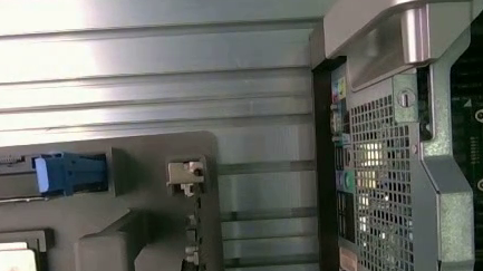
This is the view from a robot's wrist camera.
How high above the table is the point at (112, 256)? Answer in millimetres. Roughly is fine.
144
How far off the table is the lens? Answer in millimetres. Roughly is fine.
371
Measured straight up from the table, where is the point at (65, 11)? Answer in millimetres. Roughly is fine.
0
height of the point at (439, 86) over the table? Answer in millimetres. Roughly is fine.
150
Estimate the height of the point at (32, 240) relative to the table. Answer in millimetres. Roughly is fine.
17
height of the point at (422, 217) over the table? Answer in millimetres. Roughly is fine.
151
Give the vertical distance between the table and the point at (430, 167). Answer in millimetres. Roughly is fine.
155
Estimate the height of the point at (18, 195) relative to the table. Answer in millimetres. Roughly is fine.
156
